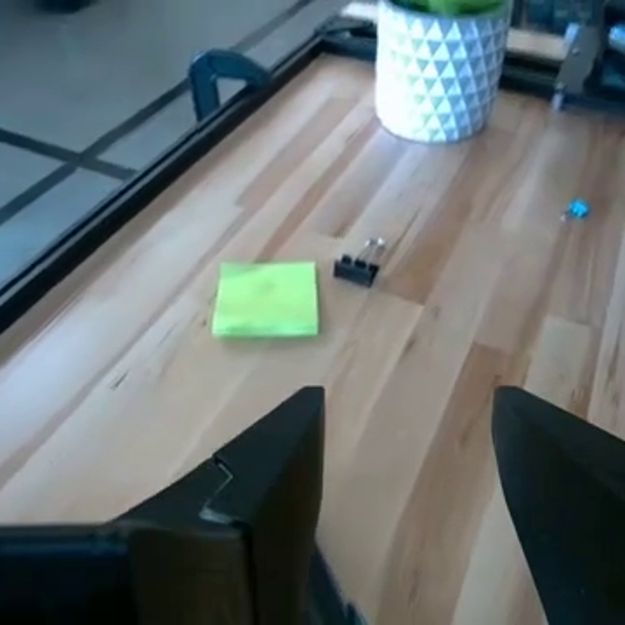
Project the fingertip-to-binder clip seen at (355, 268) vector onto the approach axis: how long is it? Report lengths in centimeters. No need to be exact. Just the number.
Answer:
34
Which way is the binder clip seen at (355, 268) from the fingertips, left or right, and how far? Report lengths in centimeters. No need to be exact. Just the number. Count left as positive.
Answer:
2
